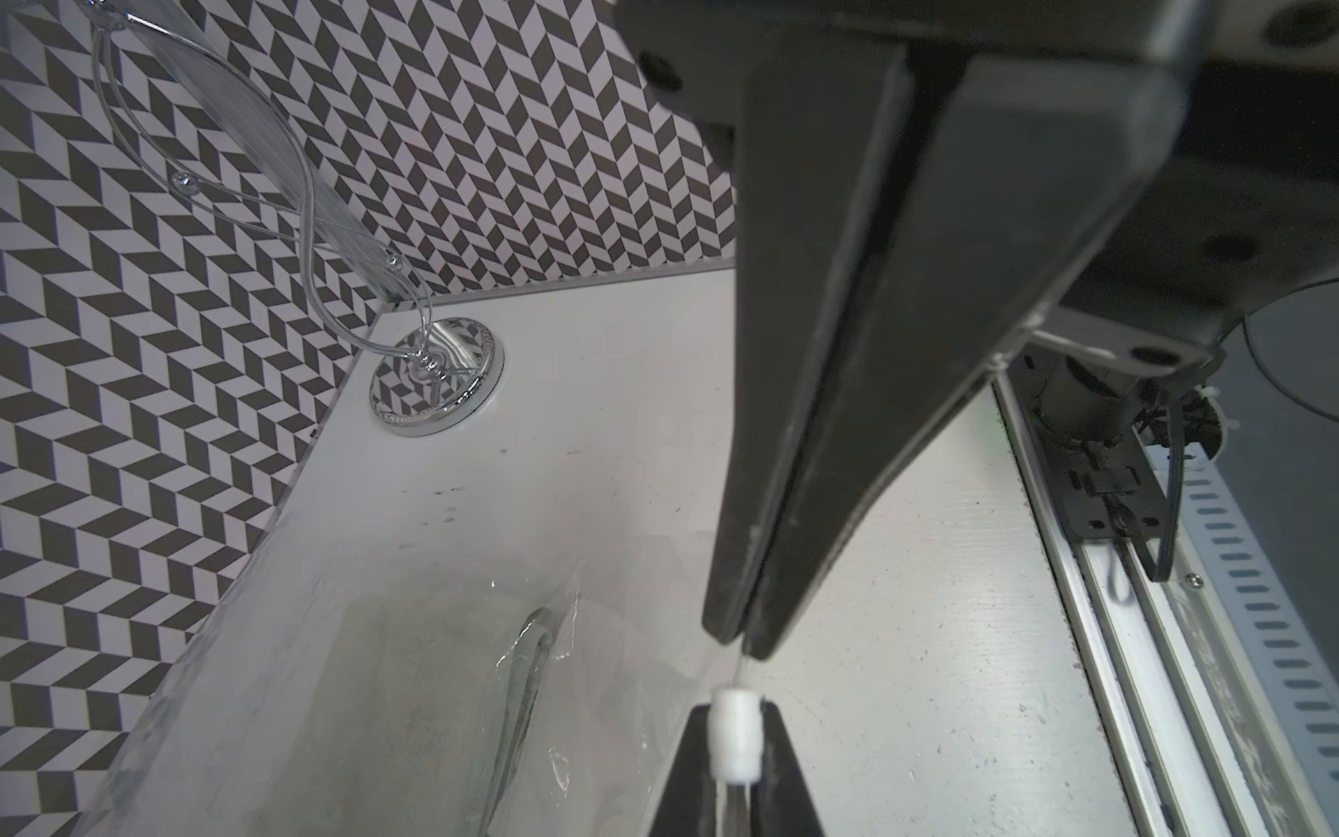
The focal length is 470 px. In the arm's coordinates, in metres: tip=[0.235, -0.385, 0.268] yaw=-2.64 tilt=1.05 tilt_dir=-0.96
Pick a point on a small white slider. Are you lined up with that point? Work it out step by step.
Small white slider: pixel (736, 730)
Going straight down, the gripper lands at: (764, 737)
Gap right in the picture ≈ 0.011 m, after correcting for the viewing angle (in raw pixels, the point is left of the landing spot)
Gap up in the picture ≈ -0.006 m
Picture right, in the arm's axes = (cos(yaw), sin(yaw)) = (cos(-2.64), sin(-2.64)) = (-0.877, -0.481)
Picture up, in the arm's axes = (-sin(yaw), cos(yaw)) = (0.481, -0.877)
Move = gap right * picture right + gap up * picture up = 0.011 * (-0.877, -0.481) + (-0.006) * (0.481, -0.877) = (-0.013, 0.000) m
Goal = tip + move = (0.235, -0.385) + (-0.013, 0.000) = (0.222, -0.385) m
Length of the move = sqrt((-0.013)^2 + 0.000^2) = 0.013 m
Lined up (within 0.02 m)? 0.013 < 0.02, so yes
